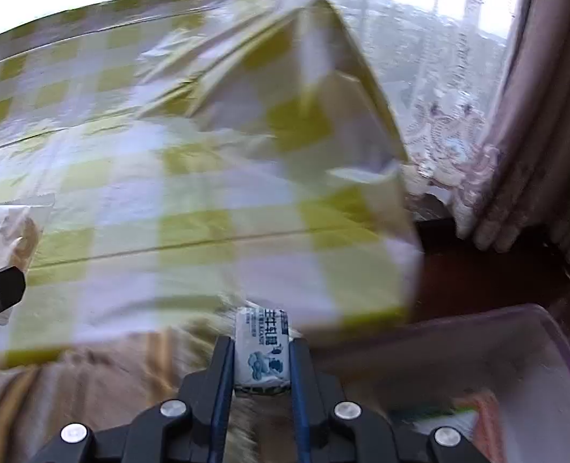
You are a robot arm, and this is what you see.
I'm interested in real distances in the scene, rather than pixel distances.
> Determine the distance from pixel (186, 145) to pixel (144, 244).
13.9 cm.
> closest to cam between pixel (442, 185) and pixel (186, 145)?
Pixel (186, 145).
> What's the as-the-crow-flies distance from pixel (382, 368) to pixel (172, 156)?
28.3 cm.
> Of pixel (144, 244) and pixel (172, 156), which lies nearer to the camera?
Pixel (144, 244).
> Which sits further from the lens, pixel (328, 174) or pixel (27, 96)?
Pixel (27, 96).
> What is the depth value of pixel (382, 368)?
26.0 cm.
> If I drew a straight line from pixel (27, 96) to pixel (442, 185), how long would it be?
124.0 cm.
